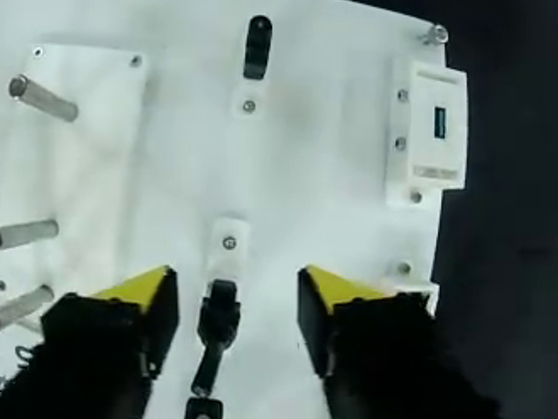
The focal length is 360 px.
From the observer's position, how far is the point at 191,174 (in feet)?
0.457

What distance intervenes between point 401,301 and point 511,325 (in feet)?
0.479

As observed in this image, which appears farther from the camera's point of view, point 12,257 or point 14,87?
point 12,257

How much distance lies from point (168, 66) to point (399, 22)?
110 mm

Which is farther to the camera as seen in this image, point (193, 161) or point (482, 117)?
point (482, 117)

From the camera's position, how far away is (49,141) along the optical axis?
12.8 centimetres

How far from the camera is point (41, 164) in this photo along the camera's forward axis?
128 millimetres

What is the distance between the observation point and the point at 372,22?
14.6cm

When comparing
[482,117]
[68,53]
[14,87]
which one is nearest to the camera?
[14,87]

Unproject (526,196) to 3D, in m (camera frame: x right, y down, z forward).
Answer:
(0.143, 0.000, 0.172)

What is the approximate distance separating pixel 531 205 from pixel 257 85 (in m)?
0.170

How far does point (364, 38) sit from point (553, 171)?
0.149 meters

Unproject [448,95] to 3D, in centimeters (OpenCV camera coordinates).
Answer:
(7.1, -4.4, 13.0)

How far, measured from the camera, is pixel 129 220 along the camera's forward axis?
0.136 m

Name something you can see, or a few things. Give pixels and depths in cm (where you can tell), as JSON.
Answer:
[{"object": "white board", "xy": [305, 173], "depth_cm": 14.5}, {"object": "short black Ethernet cable", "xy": [217, 325]}, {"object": "socket block", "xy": [437, 124], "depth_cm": 13.0}]

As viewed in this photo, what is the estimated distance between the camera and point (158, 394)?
142 mm

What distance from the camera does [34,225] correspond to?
113 mm

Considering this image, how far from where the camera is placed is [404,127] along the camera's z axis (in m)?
0.133
